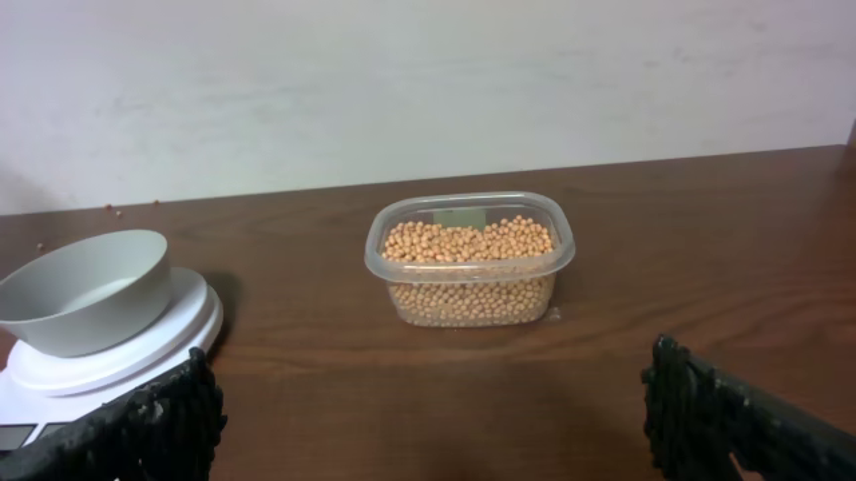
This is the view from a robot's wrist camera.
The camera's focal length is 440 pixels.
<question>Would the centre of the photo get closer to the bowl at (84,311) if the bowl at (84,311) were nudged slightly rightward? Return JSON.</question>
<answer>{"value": "yes"}</answer>
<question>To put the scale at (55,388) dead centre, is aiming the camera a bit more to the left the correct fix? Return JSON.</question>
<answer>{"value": "yes"}</answer>
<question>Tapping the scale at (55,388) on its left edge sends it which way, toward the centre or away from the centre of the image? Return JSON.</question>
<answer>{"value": "toward the centre"}</answer>
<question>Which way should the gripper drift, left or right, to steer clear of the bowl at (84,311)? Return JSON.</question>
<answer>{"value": "right"}</answer>
